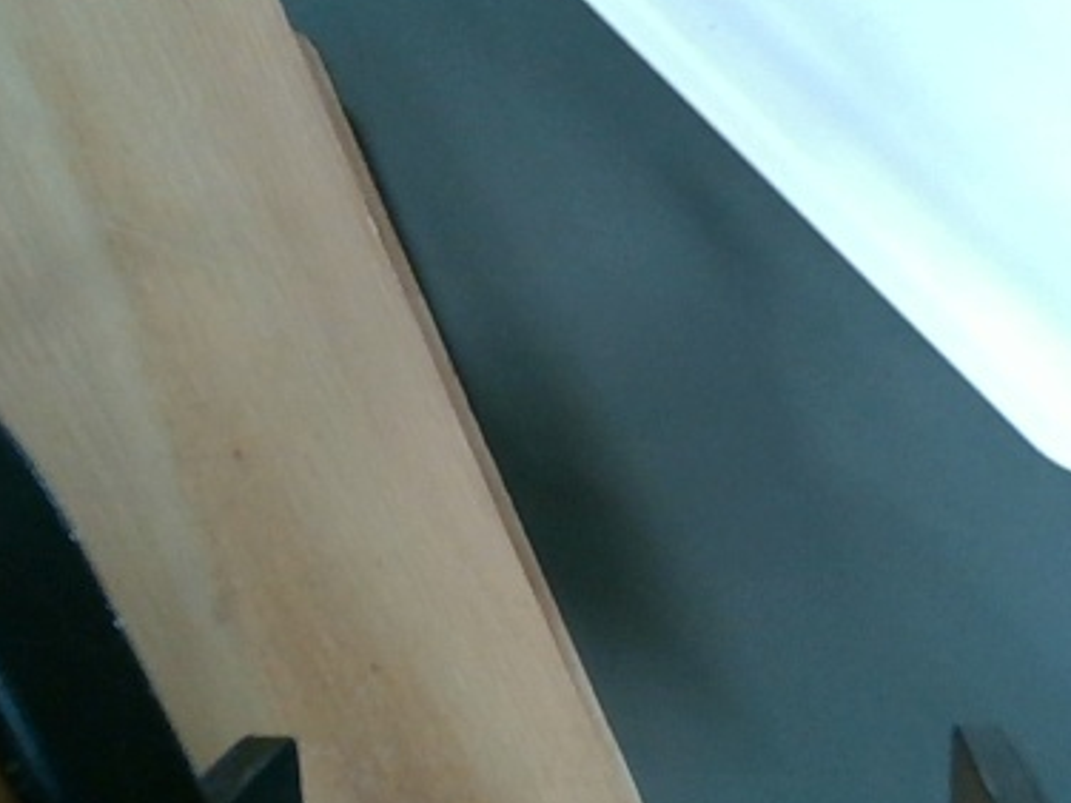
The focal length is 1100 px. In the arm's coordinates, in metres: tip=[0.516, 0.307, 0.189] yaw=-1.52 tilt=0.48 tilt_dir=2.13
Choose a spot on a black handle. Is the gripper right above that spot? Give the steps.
Black handle: pixel (21, 653)
Spot straight below the gripper: (928, 333)
Error right in the image ~ -0.019 m
Error up in the image ~ 0.051 m (measured parallel to the ground, though from here the point appears below the landing spot)
Image right, in the arm's axes = (cos(yaw), sin(yaw)) = (cos(-1.52), sin(-1.52)) = (0.051, -0.999)
Image up, in the arm's axes = (-sin(yaw), cos(yaw)) = (0.999, 0.051)
Move = error right * image right + error up * image up = -0.019 * (0.051, -0.999) + 0.051 * (0.999, 0.051) = (0.050, 0.022) m
Goal = tip + move = (0.516, 0.307) + (0.050, 0.022) = (0.566, 0.329) m
Distance to move = sqrt(0.050**2 + 0.022**2) = 0.055 m
Lined up (within 0.02 m)? 0.055 >= 0.02, so no
